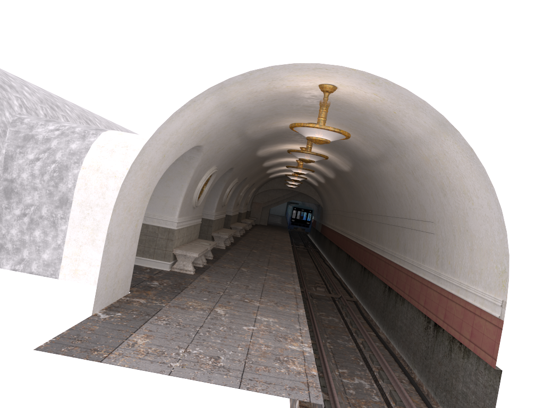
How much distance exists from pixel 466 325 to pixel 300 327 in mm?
2670

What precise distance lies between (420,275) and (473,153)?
4378 mm

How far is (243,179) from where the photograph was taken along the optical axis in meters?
22.0

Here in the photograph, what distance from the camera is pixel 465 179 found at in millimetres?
7275

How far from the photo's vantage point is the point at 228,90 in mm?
7053

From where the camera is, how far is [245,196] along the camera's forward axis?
28.8 m

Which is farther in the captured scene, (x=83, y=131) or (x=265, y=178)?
(x=265, y=178)

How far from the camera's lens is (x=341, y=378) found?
30.1ft

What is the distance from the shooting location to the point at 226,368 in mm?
5491

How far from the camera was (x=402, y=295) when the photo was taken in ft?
37.5

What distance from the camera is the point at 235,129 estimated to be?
10.2 metres

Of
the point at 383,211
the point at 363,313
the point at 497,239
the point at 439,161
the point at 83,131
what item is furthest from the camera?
the point at 363,313

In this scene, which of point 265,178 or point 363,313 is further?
point 265,178

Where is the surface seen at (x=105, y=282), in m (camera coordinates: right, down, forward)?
(-2.43, 1.15, 6.90)

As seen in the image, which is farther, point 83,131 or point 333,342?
point 333,342

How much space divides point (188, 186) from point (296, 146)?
602 cm

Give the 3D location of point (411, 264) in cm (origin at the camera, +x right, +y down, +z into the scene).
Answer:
(329, 143, 1106)

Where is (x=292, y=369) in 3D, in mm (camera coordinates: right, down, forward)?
(261, 2057, 5855)

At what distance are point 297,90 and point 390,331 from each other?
7.29 m

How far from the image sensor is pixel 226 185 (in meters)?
16.9

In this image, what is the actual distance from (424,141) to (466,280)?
7.96ft

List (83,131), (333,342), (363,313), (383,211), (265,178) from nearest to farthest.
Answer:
(83,131), (333,342), (383,211), (363,313), (265,178)

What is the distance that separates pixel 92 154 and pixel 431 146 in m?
5.89
